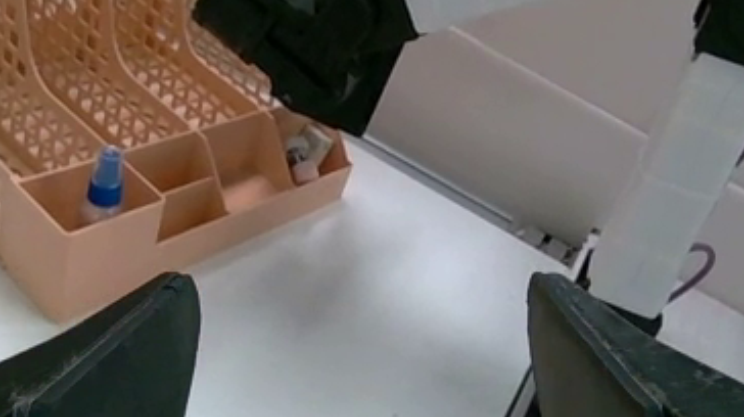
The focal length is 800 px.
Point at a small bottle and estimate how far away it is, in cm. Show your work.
Location: (103, 203)
Opposite edges: (101, 152), (101, 219)
Span in the image = 219 - 152 = 67 px
Actual span ≈ 4.8 cm
Depth = focal length × actual span / span in the image = 800 × 4.8 / 67 = 57.3 cm
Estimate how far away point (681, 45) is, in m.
0.795
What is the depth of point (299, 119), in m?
0.770
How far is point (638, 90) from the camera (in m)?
0.832
